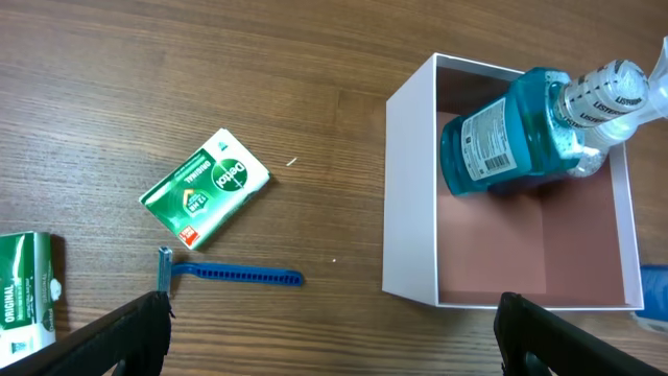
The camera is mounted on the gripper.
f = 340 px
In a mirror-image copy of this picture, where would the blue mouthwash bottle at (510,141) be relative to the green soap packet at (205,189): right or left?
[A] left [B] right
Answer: [A] left
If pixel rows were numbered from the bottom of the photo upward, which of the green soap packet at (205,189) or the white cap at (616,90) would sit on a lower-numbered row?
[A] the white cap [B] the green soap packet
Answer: [B] the green soap packet
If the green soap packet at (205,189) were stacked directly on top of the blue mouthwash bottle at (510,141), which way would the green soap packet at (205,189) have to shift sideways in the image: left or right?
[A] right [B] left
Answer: [A] right
